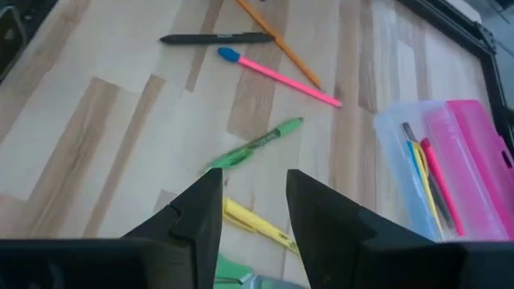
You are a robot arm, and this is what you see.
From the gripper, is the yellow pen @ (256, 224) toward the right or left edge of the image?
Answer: Right
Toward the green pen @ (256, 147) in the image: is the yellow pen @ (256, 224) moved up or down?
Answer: Up
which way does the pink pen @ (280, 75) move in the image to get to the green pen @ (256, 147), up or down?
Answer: Down
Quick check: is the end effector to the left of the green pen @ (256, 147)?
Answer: Yes
